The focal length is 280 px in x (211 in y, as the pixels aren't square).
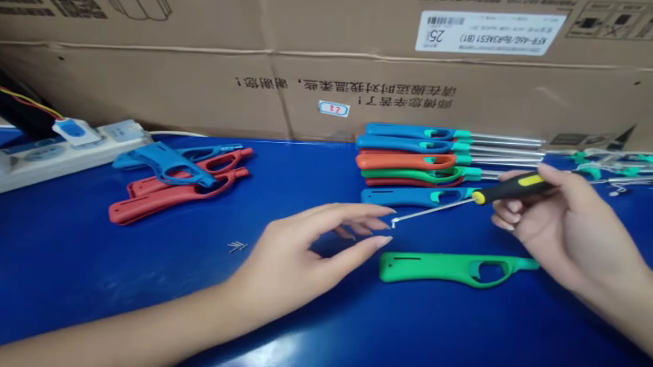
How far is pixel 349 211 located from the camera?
0.704 feet

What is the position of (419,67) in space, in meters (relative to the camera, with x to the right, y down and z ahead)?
(0.110, -0.184, 0.313)

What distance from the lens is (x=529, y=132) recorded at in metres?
0.379

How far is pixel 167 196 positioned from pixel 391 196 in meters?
0.264

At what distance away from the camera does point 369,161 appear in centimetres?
32.9

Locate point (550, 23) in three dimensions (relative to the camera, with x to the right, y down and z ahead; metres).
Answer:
(0.226, -0.215, 0.244)

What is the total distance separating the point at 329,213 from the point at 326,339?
15.6 cm

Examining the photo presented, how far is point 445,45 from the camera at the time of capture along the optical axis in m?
0.283

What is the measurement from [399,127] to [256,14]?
0.237 meters

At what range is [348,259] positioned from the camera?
0.715 ft

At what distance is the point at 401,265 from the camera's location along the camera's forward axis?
0.864 ft

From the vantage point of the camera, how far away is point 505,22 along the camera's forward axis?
0.252m

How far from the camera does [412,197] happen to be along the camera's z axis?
1.077 ft

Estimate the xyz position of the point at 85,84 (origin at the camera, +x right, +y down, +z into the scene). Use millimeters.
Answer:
(-333, -186, 442)

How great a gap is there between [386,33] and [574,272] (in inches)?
13.50

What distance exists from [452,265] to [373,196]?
0.129m

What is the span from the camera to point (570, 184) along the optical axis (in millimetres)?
182

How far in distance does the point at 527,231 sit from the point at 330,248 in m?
0.185
